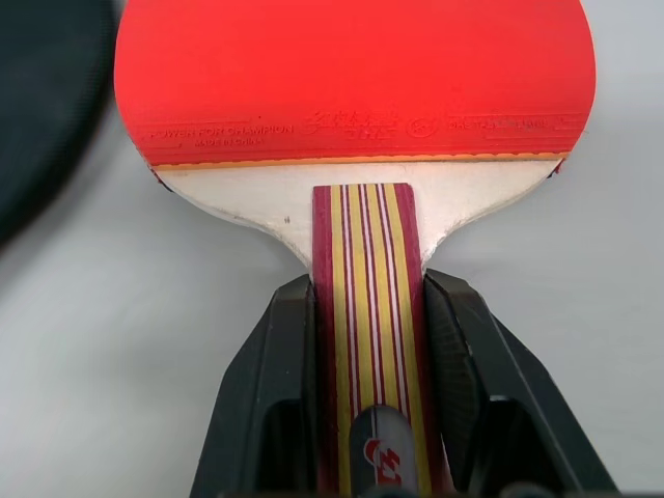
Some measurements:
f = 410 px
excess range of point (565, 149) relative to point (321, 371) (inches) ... 1.2
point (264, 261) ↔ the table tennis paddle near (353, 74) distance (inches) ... 2.3
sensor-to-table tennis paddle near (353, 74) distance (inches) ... 4.3
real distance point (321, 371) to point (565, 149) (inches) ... 3.4
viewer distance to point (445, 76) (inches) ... 4.3
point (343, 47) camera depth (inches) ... 4.3
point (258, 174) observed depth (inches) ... 4.1
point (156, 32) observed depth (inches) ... 4.4
